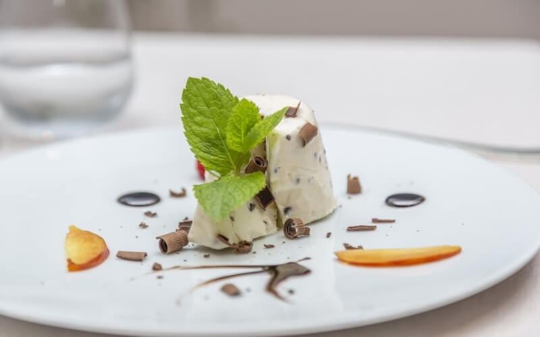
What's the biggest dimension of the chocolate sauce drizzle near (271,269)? around 6.4cm
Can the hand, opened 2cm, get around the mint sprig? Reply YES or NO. NO
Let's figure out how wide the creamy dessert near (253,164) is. around 6.2cm
